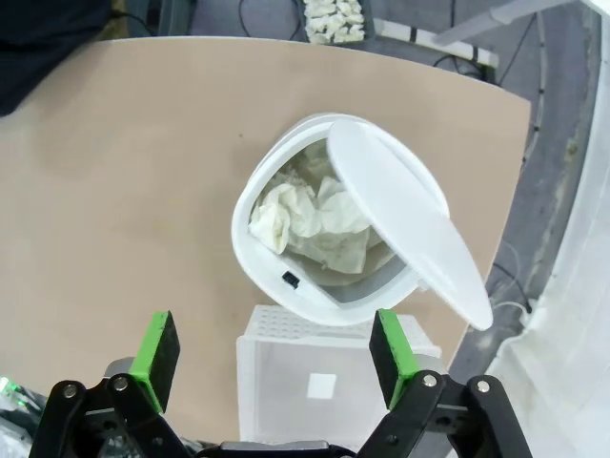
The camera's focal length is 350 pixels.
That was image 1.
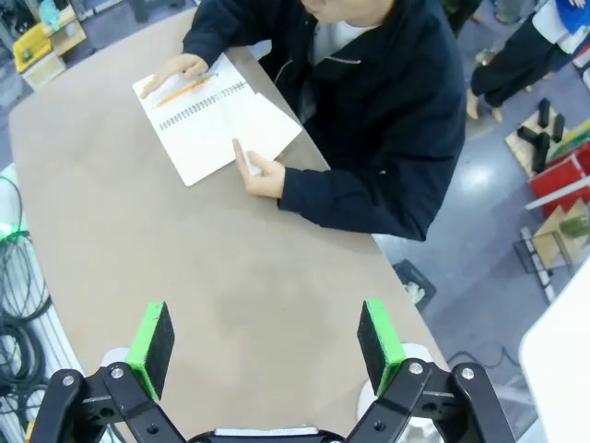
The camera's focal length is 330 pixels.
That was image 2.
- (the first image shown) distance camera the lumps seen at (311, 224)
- The distance from the camera to the lumps seen at (311, 224) comes out to 9.6 inches.
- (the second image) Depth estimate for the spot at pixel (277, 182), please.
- The distance between the lens and the spot at pixel (277, 182) is 21.9 inches.
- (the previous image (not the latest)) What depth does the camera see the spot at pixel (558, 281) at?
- The spot at pixel (558, 281) appears at a camera distance of 48.4 inches.
